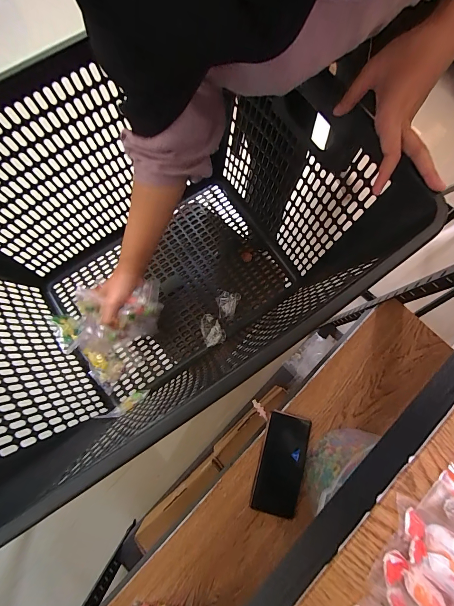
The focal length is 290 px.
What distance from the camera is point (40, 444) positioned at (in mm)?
372

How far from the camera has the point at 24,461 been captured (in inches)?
13.41

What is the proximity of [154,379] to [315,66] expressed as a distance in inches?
20.40

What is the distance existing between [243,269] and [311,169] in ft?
0.782

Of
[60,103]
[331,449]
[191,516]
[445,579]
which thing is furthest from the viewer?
[191,516]

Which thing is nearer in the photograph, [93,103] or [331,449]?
[93,103]

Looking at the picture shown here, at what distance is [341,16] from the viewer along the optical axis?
0.238m

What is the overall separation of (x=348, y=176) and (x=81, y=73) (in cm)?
35.9

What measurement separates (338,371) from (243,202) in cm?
38.9

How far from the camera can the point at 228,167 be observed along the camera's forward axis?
1.982 ft

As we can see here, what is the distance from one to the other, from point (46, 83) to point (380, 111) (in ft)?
1.251

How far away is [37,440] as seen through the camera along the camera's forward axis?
372 mm

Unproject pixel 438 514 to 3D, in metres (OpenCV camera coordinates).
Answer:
(0.131, 0.131, 0.182)

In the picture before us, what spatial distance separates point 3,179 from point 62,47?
190mm

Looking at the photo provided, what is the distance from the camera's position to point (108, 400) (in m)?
0.544

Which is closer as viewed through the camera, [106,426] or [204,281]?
[106,426]

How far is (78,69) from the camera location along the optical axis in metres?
0.364

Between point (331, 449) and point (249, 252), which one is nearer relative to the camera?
point (331, 449)

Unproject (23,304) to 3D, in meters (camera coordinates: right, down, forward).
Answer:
(-0.362, 0.003, 0.524)

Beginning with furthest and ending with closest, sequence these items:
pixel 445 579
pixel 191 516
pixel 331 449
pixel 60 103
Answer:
1. pixel 191 516
2. pixel 331 449
3. pixel 60 103
4. pixel 445 579

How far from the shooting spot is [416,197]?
300 mm

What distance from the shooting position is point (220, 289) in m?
0.597

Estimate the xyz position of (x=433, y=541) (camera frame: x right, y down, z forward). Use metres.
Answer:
(0.123, 0.142, 0.175)
